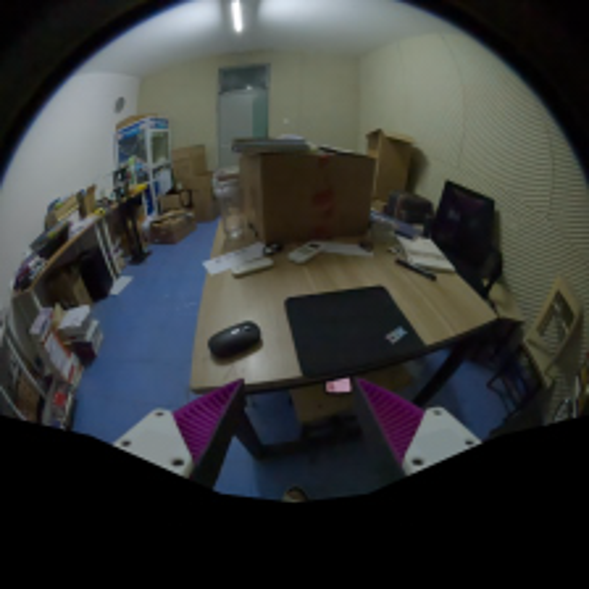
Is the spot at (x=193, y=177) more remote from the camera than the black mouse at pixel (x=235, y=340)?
Yes.

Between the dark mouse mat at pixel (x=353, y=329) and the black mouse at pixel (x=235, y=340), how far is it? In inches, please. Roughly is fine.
9

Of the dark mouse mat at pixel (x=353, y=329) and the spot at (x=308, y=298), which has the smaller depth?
dark mouse mat at pixel (x=353, y=329)

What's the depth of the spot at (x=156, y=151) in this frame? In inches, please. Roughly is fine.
102

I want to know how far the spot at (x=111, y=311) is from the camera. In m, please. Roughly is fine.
1.55

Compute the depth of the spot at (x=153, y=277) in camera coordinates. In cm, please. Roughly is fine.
197

